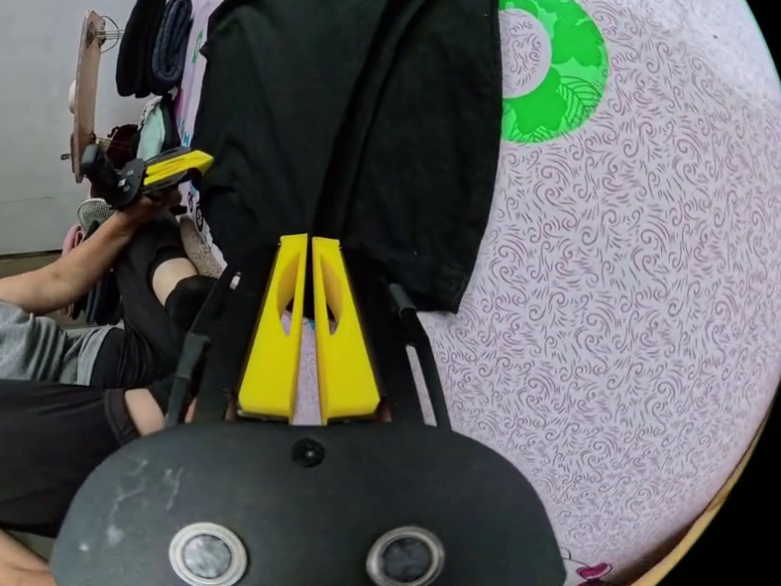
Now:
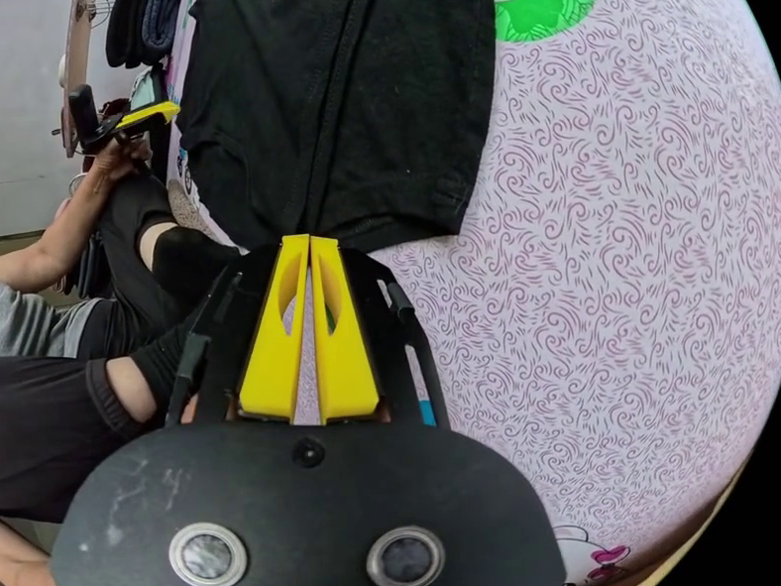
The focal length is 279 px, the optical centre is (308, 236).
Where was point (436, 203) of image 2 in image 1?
[438, 288]
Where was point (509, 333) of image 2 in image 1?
[497, 392]
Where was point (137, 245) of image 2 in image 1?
[149, 278]
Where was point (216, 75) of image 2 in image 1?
[229, 123]
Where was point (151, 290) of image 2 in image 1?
[162, 323]
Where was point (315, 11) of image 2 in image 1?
[329, 80]
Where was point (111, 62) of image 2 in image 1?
[121, 92]
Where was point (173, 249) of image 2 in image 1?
[191, 295]
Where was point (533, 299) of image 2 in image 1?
[517, 367]
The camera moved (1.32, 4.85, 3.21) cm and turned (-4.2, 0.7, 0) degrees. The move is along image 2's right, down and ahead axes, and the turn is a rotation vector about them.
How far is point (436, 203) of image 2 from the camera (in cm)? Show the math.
In image 1: (438, 288)
Lens distortion: too large to triangulate
Depth by eye ~ 18.3 cm
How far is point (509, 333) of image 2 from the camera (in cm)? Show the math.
In image 1: (497, 392)
Lens distortion: too large to triangulate
Depth by eye ~ 16.0 cm
